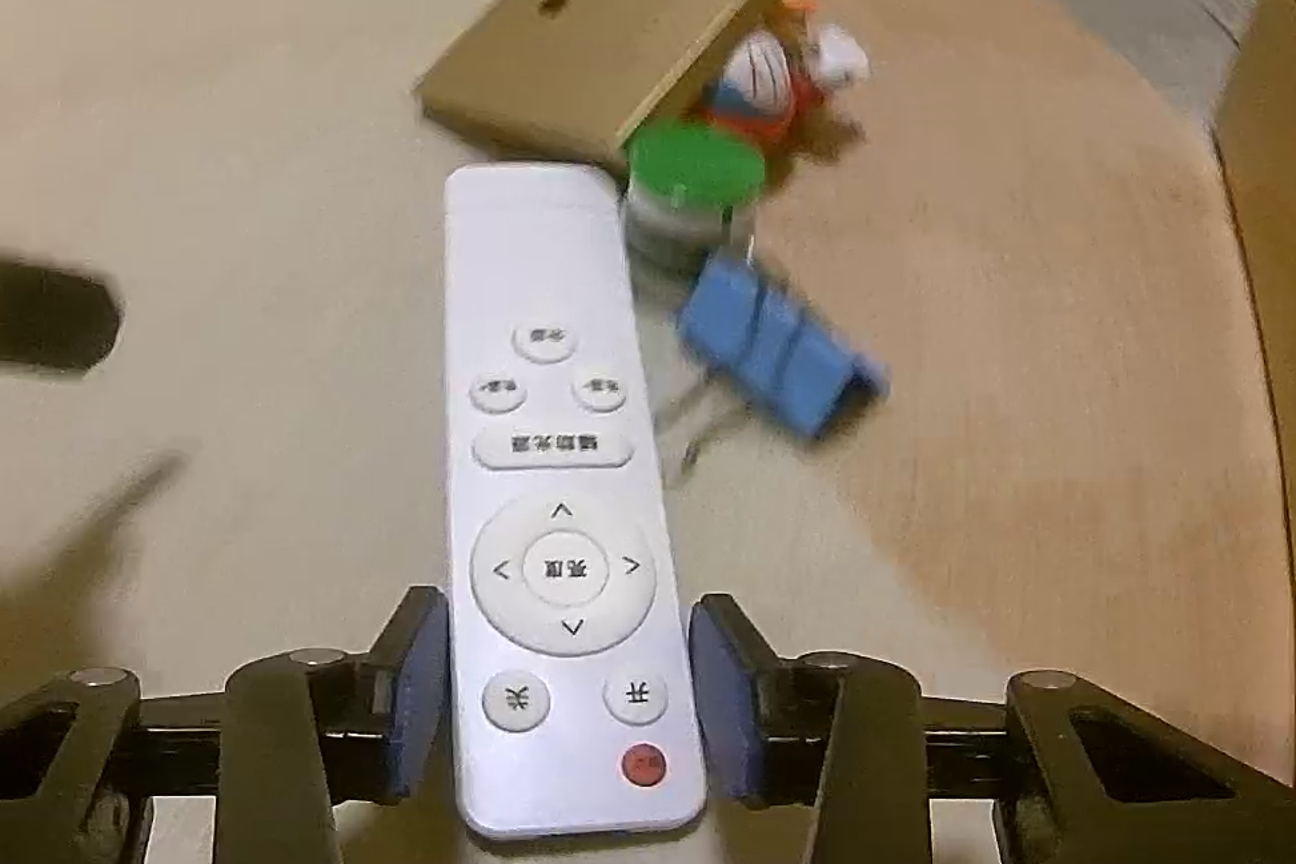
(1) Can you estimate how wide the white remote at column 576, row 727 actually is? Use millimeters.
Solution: 32 millimeters
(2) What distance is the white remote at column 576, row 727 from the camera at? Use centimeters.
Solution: 12.5 centimeters
